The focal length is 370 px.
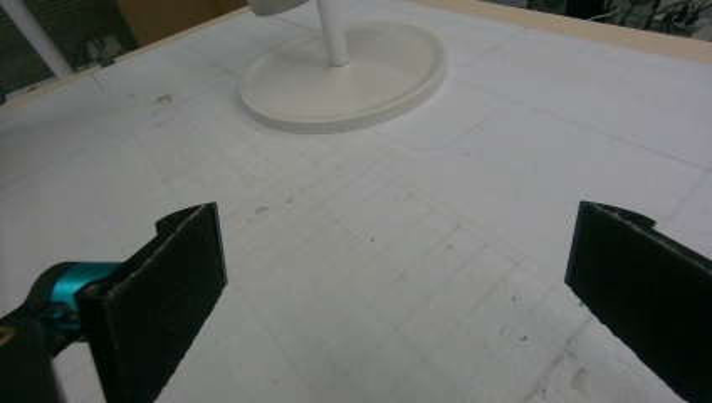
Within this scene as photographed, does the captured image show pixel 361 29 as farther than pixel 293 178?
Yes

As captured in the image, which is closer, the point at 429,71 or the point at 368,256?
the point at 368,256

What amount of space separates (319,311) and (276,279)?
0.114ft

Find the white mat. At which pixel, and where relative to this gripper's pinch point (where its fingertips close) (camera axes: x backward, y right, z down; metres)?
(378, 277), offset (-0.086, 0.004, 0.035)

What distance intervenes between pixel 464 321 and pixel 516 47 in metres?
0.298

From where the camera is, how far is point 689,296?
61mm

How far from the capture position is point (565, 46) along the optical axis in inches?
13.67

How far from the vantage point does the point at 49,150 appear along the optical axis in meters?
0.358

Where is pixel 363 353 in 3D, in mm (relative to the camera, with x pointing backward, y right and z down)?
(-171, 4, 72)

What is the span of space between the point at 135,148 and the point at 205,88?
0.108 m

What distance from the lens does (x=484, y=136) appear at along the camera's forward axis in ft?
0.884

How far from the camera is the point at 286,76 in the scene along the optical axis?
36.7 cm

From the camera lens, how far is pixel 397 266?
7.95 inches

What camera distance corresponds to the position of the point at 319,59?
38.2cm

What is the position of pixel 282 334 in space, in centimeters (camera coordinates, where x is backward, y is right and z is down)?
(-18.4, -3.7, 6.8)

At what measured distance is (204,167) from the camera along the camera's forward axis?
0.297 meters

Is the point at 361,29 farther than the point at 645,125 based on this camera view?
Yes

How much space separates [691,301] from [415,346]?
12.3 centimetres
